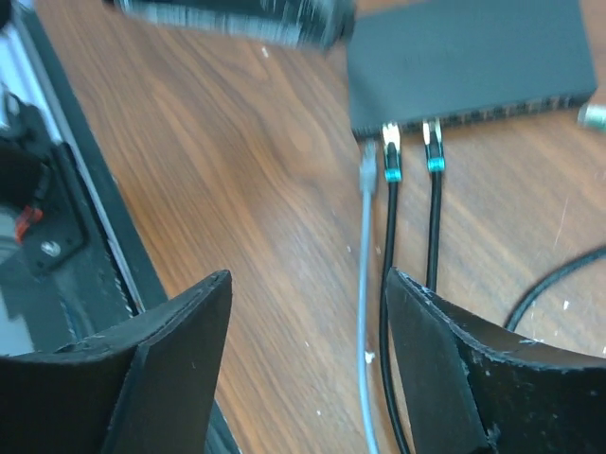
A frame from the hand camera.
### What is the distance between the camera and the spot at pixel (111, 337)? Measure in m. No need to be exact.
0.08 meters.

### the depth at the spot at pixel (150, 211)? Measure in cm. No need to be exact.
Roughly 35 centimeters.

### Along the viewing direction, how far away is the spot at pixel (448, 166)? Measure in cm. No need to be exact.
27 centimeters, roughly.

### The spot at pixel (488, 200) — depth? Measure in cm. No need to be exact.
Roughly 26 centimeters.

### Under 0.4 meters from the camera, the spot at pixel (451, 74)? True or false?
True

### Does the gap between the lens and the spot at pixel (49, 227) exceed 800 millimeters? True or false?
False

